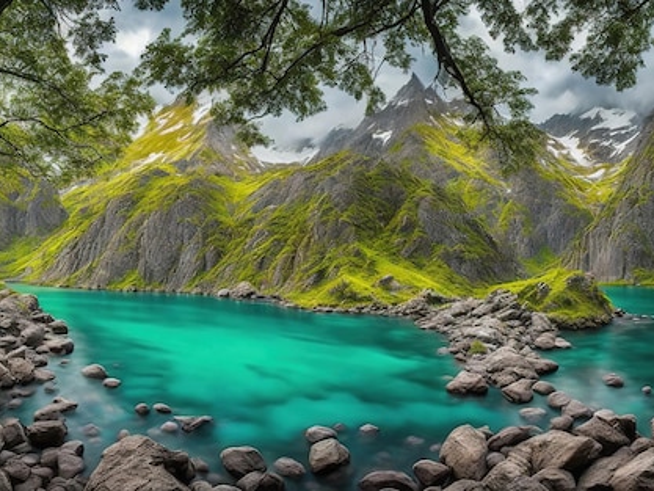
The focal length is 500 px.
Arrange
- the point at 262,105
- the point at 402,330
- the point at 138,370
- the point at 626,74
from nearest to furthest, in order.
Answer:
the point at 626,74 → the point at 262,105 → the point at 138,370 → the point at 402,330

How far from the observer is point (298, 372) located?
3236 centimetres

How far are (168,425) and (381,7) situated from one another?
56.3 ft

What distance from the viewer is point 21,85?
24.1 metres

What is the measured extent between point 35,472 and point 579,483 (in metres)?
15.2

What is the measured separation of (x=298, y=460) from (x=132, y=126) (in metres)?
18.0

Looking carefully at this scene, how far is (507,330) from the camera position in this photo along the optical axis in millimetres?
46006

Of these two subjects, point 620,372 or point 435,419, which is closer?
point 435,419

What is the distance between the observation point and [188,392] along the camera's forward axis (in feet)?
84.8

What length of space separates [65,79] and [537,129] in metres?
20.3

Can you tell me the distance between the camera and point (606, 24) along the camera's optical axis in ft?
53.9

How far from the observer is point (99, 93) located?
24197 mm

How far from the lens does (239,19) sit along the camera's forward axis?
16599mm

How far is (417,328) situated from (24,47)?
44.6 m

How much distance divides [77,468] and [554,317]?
163ft

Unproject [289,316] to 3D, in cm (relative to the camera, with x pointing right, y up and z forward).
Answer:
(-517, -995, 7094)

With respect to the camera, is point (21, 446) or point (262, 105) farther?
point (262, 105)

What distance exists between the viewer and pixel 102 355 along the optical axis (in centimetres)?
3466

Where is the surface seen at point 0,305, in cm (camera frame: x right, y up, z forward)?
(-2688, -494, 4296)

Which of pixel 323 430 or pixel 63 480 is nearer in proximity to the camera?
pixel 63 480

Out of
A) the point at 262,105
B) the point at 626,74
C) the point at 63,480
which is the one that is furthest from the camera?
the point at 262,105

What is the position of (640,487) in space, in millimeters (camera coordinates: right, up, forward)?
(8245, -6343, 12734)

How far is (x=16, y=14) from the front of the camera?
66.8ft
